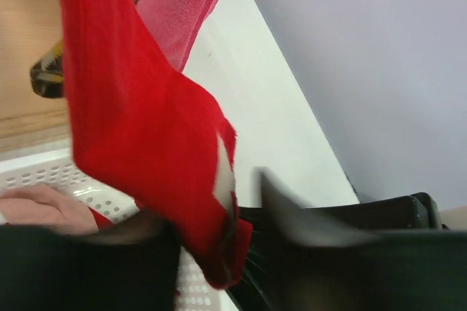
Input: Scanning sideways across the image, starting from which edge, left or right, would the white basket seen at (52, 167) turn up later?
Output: right
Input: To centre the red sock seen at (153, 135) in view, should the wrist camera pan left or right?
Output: left
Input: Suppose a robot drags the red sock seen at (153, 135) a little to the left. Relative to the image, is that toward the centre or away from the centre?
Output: away from the centre
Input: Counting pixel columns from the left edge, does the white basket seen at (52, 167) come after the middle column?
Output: no
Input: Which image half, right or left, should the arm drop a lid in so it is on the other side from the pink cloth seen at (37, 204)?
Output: right
